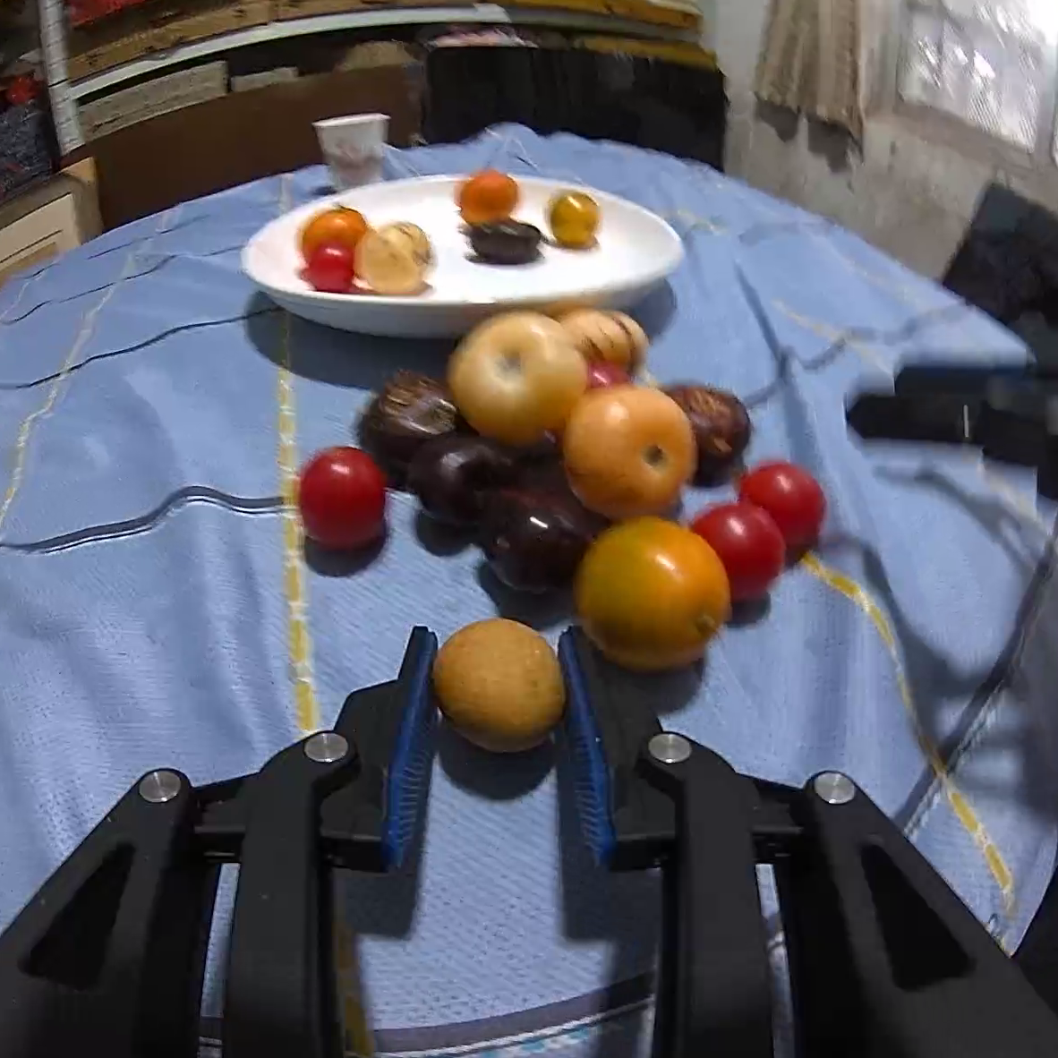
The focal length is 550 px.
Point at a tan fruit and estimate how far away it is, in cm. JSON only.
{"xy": [495, 677], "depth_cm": 10.2}
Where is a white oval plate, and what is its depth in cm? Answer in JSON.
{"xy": [635, 252], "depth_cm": 31.3}
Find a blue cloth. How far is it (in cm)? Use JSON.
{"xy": [78, 620], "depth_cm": 14.2}
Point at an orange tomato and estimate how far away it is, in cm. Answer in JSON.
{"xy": [649, 588], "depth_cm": 11.8}
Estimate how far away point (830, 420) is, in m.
0.208
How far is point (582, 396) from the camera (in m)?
0.168
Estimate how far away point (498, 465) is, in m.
0.162
